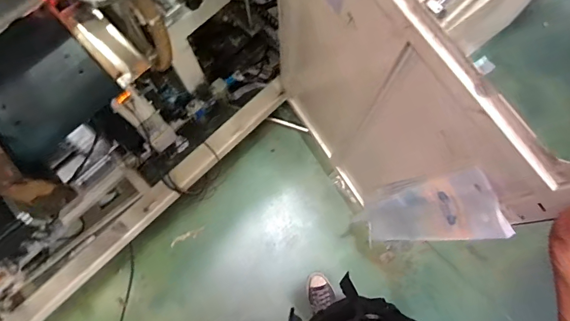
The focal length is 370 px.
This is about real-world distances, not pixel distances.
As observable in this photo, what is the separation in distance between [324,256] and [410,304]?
394 mm

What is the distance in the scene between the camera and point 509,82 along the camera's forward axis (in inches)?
77.34

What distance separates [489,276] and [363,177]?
74.4cm

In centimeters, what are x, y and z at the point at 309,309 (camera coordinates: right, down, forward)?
(10.4, 62.2, 153.7)

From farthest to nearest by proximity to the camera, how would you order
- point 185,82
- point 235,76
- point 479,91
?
1. point 235,76
2. point 185,82
3. point 479,91

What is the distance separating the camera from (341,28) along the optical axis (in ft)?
2.59

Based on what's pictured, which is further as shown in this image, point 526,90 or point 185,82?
point 526,90

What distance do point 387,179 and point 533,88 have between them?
1.44 meters

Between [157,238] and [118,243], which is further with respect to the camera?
[157,238]

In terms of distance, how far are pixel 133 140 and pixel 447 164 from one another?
1201mm

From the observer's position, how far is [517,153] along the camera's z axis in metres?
0.50

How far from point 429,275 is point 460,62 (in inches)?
50.33

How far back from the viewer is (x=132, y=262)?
155.8 centimetres

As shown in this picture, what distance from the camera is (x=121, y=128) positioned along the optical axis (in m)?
1.44

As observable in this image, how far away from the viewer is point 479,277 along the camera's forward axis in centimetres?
155.3

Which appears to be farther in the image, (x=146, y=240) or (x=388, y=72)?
(x=146, y=240)

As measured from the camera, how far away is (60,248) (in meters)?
1.58

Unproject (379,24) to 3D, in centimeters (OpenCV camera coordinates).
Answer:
(16.3, -23.3, 63.4)

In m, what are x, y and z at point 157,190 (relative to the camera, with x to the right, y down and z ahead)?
(-0.484, 0.115, 1.394)

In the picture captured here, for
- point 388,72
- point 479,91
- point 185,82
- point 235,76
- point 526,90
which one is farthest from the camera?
point 526,90

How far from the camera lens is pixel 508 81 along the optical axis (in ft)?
6.46

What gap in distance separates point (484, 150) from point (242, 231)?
120.1cm

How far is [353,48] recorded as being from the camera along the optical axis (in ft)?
2.60
